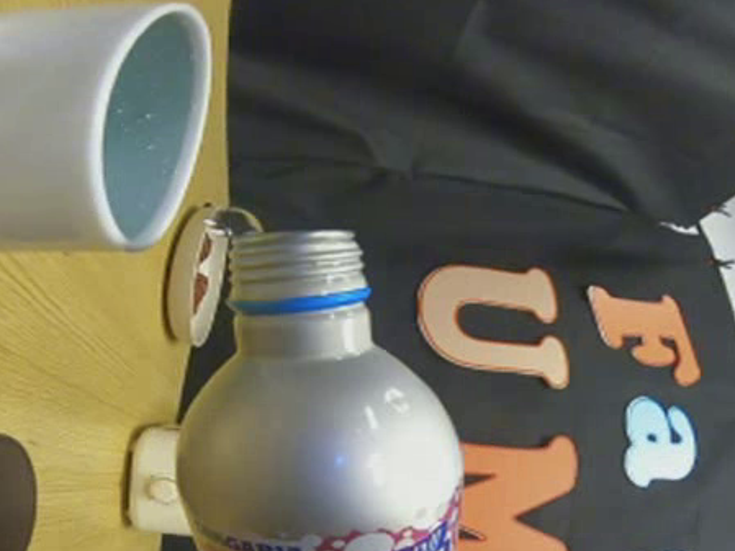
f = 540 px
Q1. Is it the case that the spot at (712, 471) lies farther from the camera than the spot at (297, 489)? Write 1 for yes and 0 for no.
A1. 1

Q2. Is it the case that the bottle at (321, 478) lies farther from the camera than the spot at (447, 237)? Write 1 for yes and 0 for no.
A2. 0

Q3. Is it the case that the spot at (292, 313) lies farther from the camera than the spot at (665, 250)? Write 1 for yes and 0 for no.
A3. 0

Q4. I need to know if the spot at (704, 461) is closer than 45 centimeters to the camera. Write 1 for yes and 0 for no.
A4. 0

